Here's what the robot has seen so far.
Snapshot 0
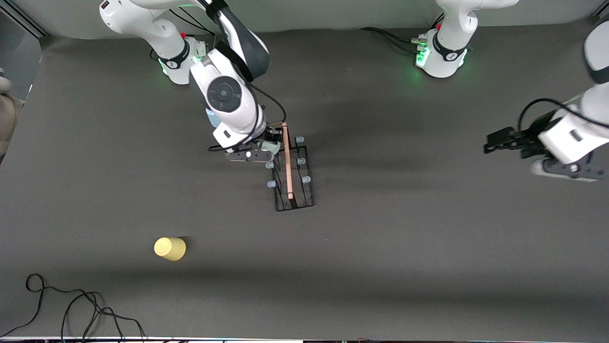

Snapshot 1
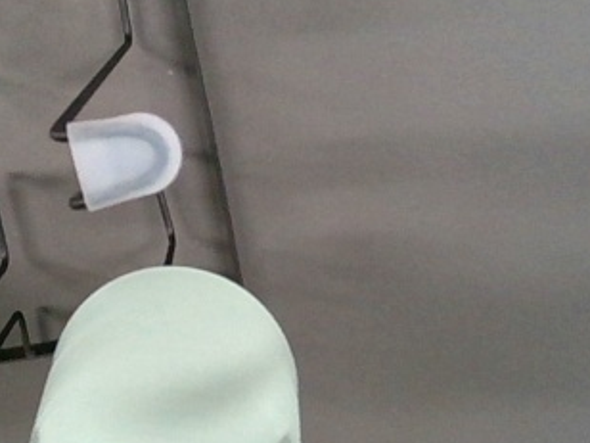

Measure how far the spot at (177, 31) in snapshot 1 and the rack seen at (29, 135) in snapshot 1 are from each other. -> approximately 7.9 centimeters
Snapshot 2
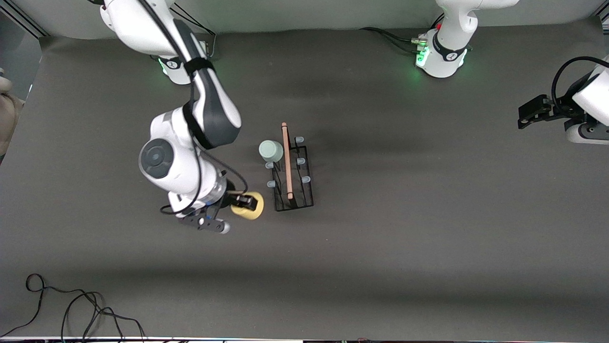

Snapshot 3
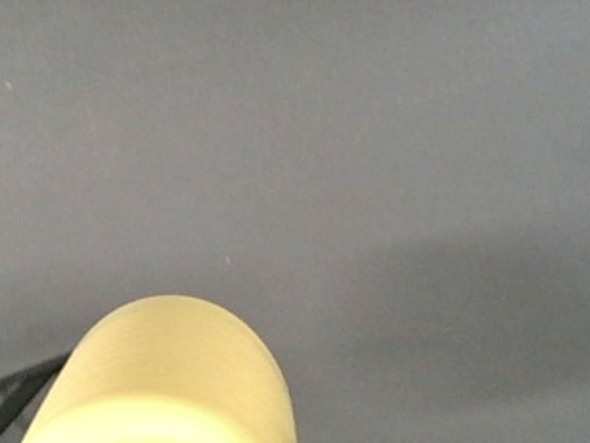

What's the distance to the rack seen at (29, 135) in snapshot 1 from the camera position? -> approximately 31.4 centimeters
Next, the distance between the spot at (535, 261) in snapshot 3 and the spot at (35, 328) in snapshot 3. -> approximately 24.7 centimeters
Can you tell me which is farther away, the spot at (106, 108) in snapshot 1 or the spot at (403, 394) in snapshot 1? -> the spot at (403, 394) in snapshot 1
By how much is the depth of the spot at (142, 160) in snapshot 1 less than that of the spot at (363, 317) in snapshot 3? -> 19.5 centimeters
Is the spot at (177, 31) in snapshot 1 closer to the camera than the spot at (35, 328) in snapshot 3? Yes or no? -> yes
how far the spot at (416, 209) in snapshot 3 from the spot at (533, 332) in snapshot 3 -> approximately 8.0 centimeters
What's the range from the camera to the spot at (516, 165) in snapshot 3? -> approximately 34.9 centimeters
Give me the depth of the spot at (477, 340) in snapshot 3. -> approximately 36.5 centimeters
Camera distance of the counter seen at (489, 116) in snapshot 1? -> approximately 33.4 centimeters
